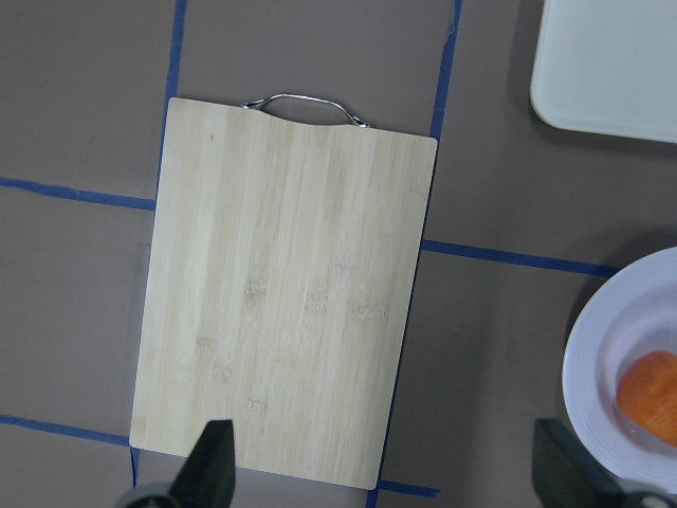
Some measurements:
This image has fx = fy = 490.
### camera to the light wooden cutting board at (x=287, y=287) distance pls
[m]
The light wooden cutting board at (x=287, y=287) appears at a camera distance of 0.455 m.

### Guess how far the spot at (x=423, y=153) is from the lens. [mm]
Measured from the camera, the spot at (x=423, y=153) is 436 mm away.

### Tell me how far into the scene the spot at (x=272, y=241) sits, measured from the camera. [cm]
The camera sees the spot at (x=272, y=241) at a depth of 45.1 cm.

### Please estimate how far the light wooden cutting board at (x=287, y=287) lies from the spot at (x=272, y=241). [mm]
The 3D distance between the light wooden cutting board at (x=287, y=287) and the spot at (x=272, y=241) comes to 44 mm.

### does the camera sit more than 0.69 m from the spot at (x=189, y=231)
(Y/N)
N

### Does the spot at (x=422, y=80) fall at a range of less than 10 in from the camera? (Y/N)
N

